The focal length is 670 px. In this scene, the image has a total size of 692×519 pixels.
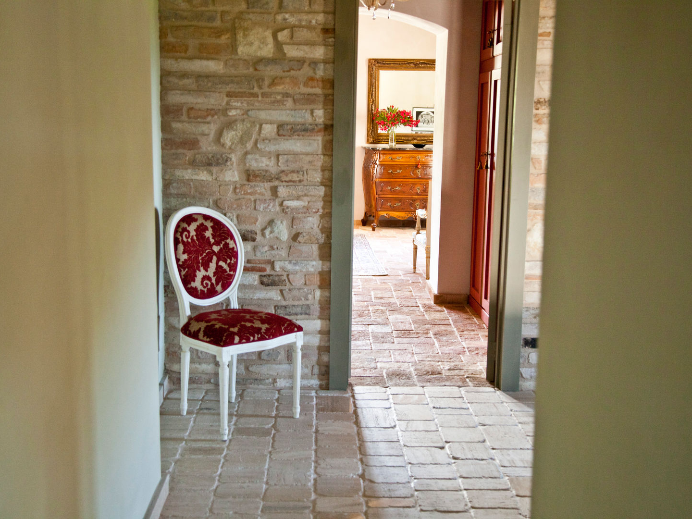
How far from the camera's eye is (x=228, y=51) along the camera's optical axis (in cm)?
353

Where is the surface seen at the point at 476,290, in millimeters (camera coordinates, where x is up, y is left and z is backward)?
(-254, -1054, -5404)

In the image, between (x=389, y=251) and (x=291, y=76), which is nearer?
(x=291, y=76)

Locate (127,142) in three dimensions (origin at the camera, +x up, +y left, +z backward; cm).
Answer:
(37, 69, -209)

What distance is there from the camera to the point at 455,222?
5.53 metres

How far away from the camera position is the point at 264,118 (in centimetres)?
360

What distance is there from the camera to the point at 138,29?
223 centimetres

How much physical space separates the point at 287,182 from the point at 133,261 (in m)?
1.57

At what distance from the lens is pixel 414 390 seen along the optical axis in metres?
3.84

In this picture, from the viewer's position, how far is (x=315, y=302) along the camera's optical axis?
12.3 feet

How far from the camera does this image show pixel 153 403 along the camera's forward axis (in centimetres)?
250

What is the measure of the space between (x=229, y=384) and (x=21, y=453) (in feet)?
8.08

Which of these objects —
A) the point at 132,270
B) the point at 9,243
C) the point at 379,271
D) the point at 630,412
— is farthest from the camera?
the point at 379,271

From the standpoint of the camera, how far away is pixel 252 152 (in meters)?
3.63

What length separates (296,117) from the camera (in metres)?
3.59

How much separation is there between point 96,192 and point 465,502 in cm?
186

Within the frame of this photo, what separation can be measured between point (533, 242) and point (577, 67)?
8.83ft

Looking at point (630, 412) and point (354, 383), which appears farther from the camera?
point (354, 383)

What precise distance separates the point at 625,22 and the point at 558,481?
2.58 ft

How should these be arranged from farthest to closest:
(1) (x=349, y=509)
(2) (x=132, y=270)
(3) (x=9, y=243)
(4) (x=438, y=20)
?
(4) (x=438, y=20), (1) (x=349, y=509), (2) (x=132, y=270), (3) (x=9, y=243)

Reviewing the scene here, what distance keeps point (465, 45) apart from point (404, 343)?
241cm

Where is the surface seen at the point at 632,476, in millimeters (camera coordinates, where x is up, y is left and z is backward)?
(-308, -406, -956)
